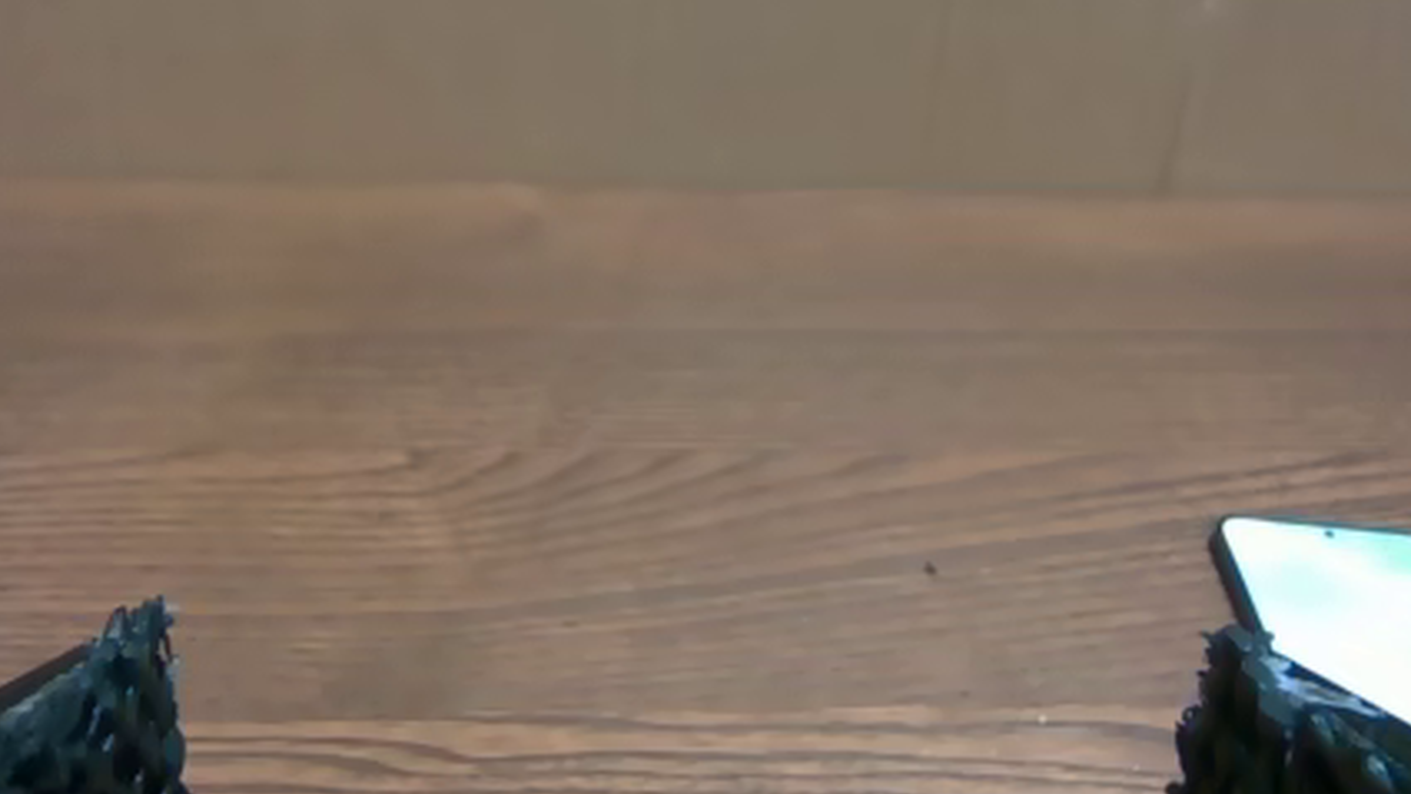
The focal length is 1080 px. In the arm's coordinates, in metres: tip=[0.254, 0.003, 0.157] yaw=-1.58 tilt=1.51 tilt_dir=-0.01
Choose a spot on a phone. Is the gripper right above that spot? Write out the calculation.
Phone: pixel (1366, 602)
Going straight down, the gripper lands: below the picture
Gap right in the picture ≈ 0.215 m
Gap up in the picture ≈ 0.179 m
Picture right, in the arm's axes = (cos(yaw), sin(yaw)) = (cos(-1.58), sin(-1.58)) = (-0.009, -1.000)
Picture up, in the arm's axes = (-sin(yaw), cos(yaw)) = (1.000, -0.009)
Move = gap right * picture right + gap up * picture up = 0.215 * (-0.009, -1.000) + 0.179 * (1.000, -0.009) = (0.177, -0.217) m
Goal = tip + move = (0.254, 0.003) + (0.177, -0.217) = (0.431, -0.214) m
Length of the move = sqrt(0.177^2 + (-0.217)^2) = 0.280 m
Lined up (within 0.02 m)? 0.280 >= 0.02, so no
